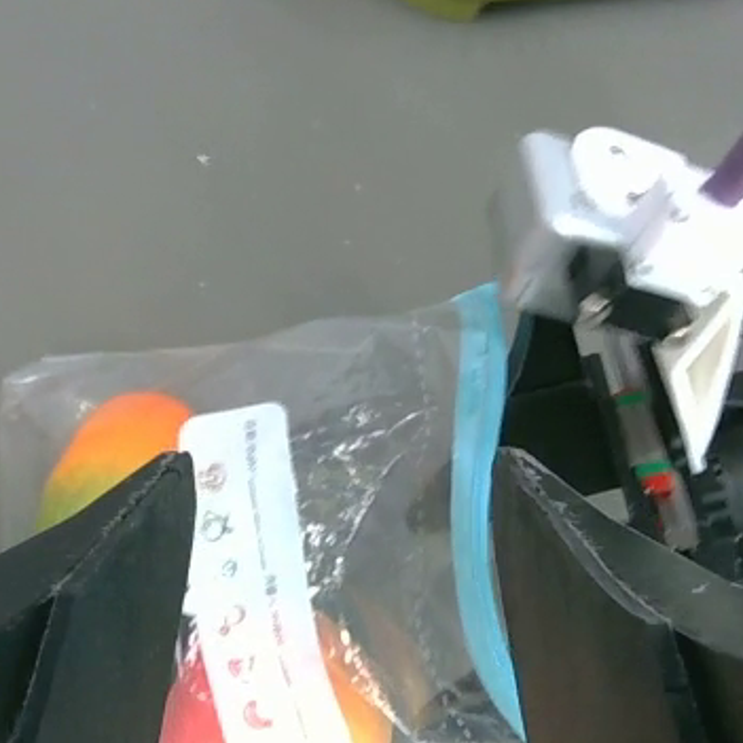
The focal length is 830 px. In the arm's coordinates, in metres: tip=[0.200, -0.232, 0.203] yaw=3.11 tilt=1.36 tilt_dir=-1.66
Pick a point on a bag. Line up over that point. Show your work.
Bag: at (339, 733)
Going straight down, the gripper lands at: (244, 595)
Offset right in the image ~ 0.031 m
Offset up in the image ~ -0.037 m
Image right, in the arm's axes = (cos(yaw), sin(yaw)) = (cos(3.11), sin(3.11)) = (-1.000, 0.032)
Image up, in the arm's axes = (-sin(yaw), cos(yaw)) = (-0.032, -1.000)
Move = offset right * image right + offset up * image up = 0.031 * (-1.000, 0.032) + (-0.037) * (-0.032, -1.000) = (-0.030, 0.038) m
Target = tip + move = (0.200, -0.232) + (-0.030, 0.038) = (0.170, -0.194) m
Length of the move = sqrt((-0.030)**2 + 0.038**2) = 0.048 m
Lined up before moving (within 0.02 m)? 0.048 >= 0.02, so no
